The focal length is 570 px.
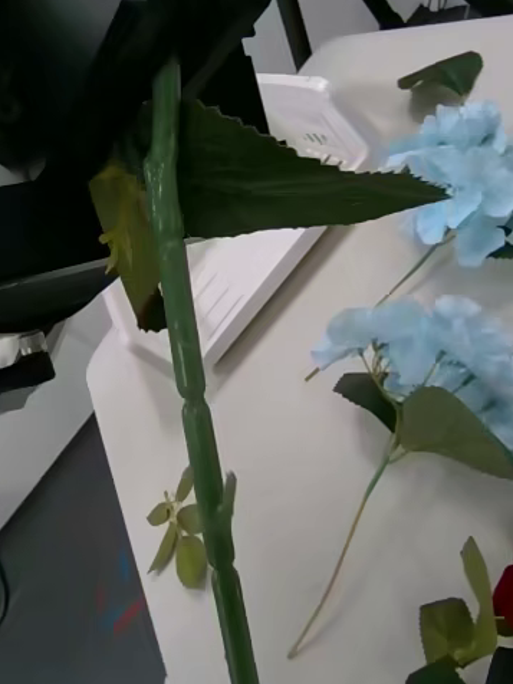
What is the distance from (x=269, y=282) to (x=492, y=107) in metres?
0.283

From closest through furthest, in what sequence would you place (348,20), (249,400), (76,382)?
(249,400) → (348,20) → (76,382)

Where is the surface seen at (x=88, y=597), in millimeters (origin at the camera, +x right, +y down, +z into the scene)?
(-658, 1001, 2100)

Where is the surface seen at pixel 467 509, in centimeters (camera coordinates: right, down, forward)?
(14.5, 11.6, 39.0)

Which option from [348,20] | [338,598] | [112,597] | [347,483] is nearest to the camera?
[338,598]

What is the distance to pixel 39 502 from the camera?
287.9cm

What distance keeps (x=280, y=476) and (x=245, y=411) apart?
0.113m

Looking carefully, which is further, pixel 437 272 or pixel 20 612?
pixel 20 612

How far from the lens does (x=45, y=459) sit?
9.268 ft

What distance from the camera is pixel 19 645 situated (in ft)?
7.496

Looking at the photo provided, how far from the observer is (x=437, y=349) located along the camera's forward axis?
0.376m

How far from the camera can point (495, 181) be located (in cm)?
43.8

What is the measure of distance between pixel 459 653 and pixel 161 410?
54.6 centimetres

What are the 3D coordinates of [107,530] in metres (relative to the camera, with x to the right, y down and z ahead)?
(-0.617, 0.782, 2.246)

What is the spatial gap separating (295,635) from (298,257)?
409 mm

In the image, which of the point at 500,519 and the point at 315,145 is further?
the point at 315,145

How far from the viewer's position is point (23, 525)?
2.871 m

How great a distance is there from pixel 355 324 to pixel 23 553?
282.8cm

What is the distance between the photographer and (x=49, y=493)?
9.265 ft

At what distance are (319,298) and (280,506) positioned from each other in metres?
0.242

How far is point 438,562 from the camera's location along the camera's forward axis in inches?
15.07

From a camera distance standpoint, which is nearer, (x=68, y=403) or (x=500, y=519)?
(x=500, y=519)

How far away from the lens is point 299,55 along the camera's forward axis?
1124 mm
